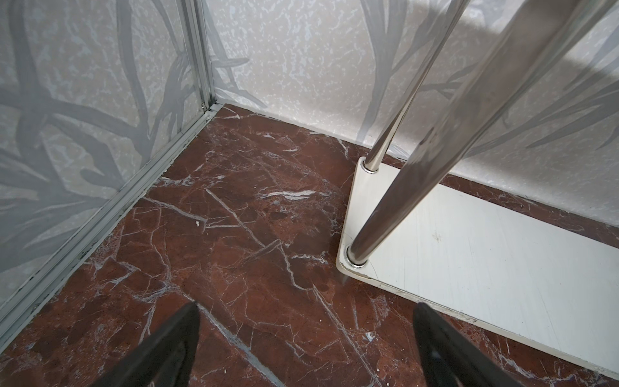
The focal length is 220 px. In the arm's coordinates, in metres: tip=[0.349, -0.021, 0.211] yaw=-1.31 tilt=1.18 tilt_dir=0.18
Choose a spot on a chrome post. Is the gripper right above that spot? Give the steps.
Chrome post: at (549, 24)
Spot straight below the gripper: (271, 363)
Gap right in the picture ≈ 0.075 m
Gap up in the picture ≈ 0.075 m
Picture right, in the arm's axes = (cos(yaw), sin(yaw)) = (cos(-1.31), sin(-1.31)) = (0.258, -0.966)
Picture up, in the arm's axes = (-sin(yaw), cos(yaw)) = (0.966, 0.258)
Move = gap right · picture right + gap up · picture up = 0.075 · (0.258, -0.966) + 0.075 · (0.966, 0.258) = (0.092, -0.053) m
New position = tip + move = (0.349, -0.021) + (0.092, -0.053) = (0.441, -0.074) m
Distance to move = √(0.092² + (-0.053)²) = 0.106 m
Lined up (within 0.02 m)? 0.106 ≥ 0.02, so no
